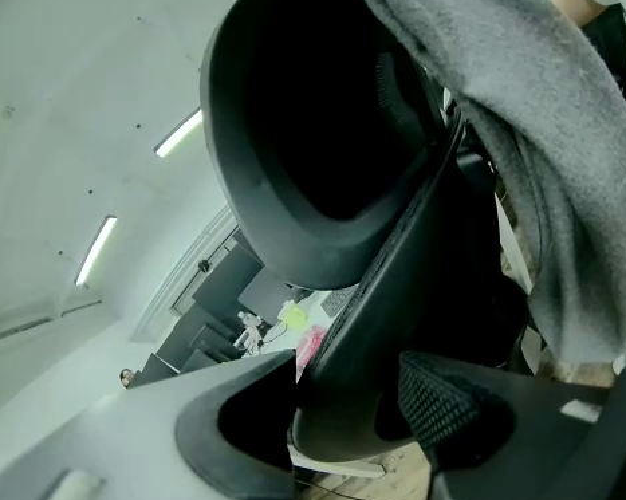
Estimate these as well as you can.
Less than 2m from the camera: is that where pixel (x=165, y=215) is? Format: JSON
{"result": false}
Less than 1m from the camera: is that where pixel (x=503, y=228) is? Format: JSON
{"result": true}
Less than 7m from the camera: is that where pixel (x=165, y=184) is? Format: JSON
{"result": true}
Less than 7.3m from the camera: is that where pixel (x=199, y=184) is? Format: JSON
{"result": true}
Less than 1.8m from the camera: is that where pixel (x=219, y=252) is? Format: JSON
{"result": false}
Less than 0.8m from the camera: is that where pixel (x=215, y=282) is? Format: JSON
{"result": false}
